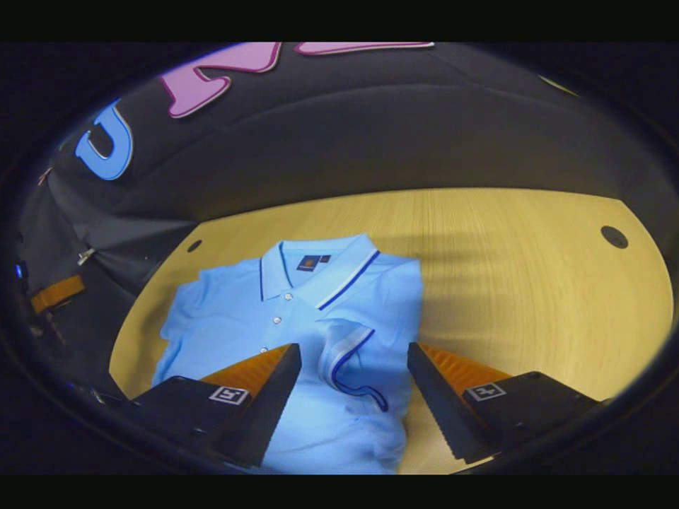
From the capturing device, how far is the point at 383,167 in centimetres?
38.0

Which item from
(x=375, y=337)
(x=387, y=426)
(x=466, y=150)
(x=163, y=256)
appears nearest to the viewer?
(x=387, y=426)

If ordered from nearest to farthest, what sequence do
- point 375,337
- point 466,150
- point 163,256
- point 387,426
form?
1. point 387,426
2. point 375,337
3. point 466,150
4. point 163,256

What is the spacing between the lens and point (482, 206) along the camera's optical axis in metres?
0.320

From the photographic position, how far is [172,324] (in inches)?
12.42

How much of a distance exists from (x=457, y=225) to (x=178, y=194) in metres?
0.674

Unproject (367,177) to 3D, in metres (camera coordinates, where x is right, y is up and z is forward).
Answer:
(0.053, 0.170, 0.410)

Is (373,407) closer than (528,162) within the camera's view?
Yes

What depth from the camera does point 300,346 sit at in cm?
22.7

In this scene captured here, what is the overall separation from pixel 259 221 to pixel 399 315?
42.5 centimetres

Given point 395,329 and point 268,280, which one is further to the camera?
point 268,280

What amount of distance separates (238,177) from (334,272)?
0.345 metres

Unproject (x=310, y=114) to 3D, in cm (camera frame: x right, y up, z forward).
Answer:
(-4.8, 24.7, 28.8)

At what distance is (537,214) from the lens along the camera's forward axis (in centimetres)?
26.1

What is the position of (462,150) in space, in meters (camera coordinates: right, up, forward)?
(0.203, 0.201, 0.302)

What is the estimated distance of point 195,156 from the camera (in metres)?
0.366

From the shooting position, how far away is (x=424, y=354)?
12.0 cm

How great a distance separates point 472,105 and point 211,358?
1.798 ft

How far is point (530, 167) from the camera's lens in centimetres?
27.2

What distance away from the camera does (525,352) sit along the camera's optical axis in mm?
146

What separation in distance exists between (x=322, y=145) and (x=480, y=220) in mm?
295

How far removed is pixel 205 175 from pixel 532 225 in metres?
0.648

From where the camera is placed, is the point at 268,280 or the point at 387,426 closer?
the point at 387,426
